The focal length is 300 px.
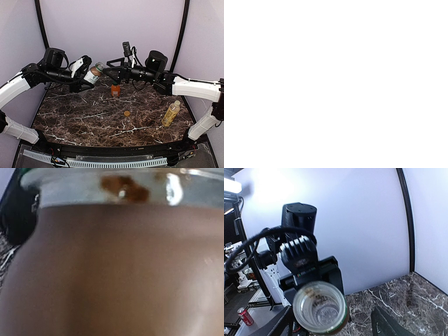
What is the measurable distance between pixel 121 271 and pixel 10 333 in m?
0.025

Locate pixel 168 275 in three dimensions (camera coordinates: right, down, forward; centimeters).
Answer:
(0.9, 0.4, 4.6)

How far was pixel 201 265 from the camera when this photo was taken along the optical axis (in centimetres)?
4.6

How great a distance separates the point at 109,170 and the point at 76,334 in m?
0.027

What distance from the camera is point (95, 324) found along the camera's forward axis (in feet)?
0.147

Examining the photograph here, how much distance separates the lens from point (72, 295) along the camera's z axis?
47 mm

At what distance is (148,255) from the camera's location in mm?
47

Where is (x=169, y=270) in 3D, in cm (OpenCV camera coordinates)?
(0.9, 0.3, 4.6)

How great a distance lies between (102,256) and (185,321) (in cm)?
1.6

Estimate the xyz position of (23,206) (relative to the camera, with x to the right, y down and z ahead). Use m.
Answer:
(-0.031, -0.016, 0.102)

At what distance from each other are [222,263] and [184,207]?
0.011 meters

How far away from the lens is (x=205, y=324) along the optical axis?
0.043 meters

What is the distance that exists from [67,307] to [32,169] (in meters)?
0.028

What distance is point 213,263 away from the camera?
47 millimetres

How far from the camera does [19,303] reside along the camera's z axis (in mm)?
52

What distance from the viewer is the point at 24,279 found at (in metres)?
0.053

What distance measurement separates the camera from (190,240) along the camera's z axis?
4.8 centimetres
